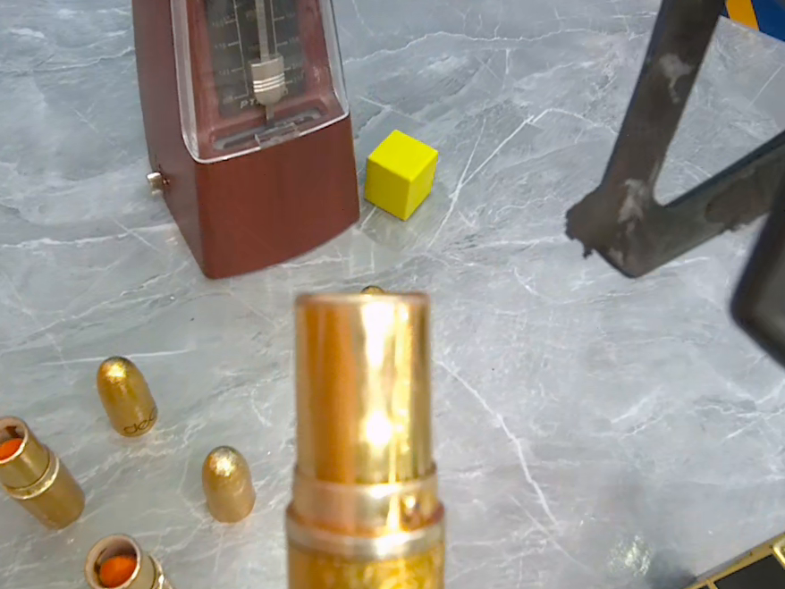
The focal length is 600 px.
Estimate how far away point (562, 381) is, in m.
0.296
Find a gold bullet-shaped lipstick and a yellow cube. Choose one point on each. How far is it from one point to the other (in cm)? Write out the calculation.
Gold bullet-shaped lipstick: at (367, 550), depth ≈ 6.6 cm
Yellow cube: at (402, 163), depth ≈ 32.7 cm
Offset in the image plane ≈ 10.5 cm
Depth offset = 32.7 - 6.6 = 26.1 cm
Total distance = sqrt(offset in the image plane^2 + depth offset^2) = sqrt(10.5^2 + 26.1^2) = 28.1 cm
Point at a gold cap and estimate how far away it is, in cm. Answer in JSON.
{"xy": [122, 386], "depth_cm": 23.9}
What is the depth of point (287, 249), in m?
0.316
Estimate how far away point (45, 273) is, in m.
0.306
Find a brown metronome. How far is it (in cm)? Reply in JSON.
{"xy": [248, 122], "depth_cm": 26.8}
